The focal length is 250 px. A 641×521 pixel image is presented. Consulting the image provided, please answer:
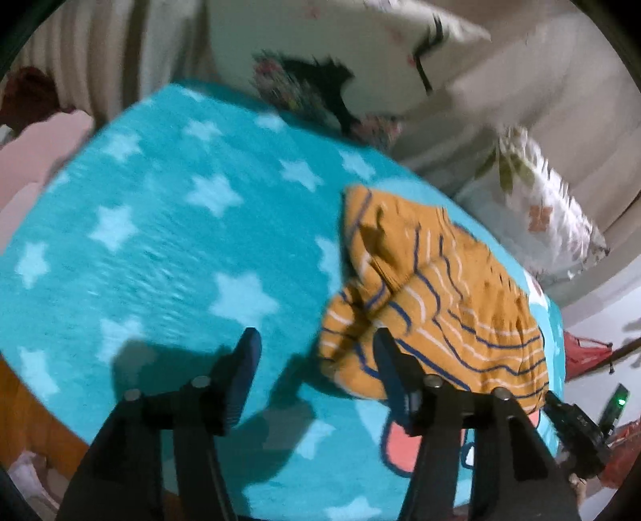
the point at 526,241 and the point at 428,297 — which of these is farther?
the point at 526,241

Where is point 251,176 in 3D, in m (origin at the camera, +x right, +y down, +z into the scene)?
(-0.075, -0.105, 0.263)

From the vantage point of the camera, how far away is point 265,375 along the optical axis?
0.595 ft

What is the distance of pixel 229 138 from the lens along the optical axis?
10.88 inches

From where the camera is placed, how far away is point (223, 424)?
0.208 feet

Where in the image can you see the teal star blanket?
[168,241]

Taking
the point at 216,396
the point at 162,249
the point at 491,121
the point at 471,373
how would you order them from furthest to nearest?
the point at 491,121, the point at 471,373, the point at 162,249, the point at 216,396

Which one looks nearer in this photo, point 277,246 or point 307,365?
point 307,365

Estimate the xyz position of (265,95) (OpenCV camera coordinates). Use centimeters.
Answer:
(-8.3, -27.2, 31.3)

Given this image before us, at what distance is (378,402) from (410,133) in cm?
44.2

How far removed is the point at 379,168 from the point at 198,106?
0.998 ft

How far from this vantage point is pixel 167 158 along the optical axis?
229 mm

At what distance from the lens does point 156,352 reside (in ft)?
0.51

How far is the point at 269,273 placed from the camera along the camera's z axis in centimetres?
22.2

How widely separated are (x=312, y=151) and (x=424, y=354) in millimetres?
292

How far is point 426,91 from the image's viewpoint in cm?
25.3

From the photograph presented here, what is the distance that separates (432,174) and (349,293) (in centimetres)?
37.1

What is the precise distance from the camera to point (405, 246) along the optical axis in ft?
0.73
